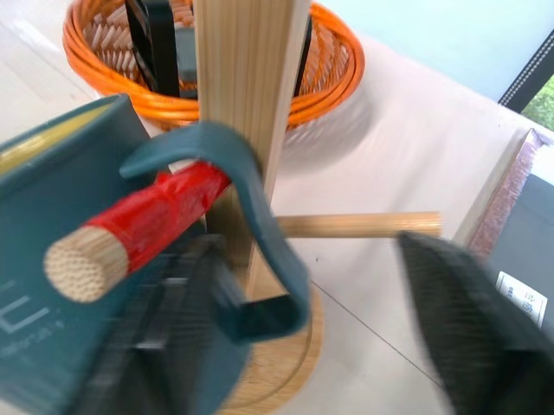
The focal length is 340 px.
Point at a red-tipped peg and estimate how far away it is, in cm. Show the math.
Position in the image: (164, 208)
Edge pixels: (54, 285), (222, 173)
Size in the image = sqrt((222 - 54)^2 + (285 - 173)^2) = 202 px
True size: about 4.5 cm
Distance from the camera = focal length * true size / size in the image = 340 * 4.5 / 202 = 7.6 cm
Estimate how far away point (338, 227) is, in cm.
12.0
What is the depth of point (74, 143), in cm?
7.6
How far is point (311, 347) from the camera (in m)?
0.207
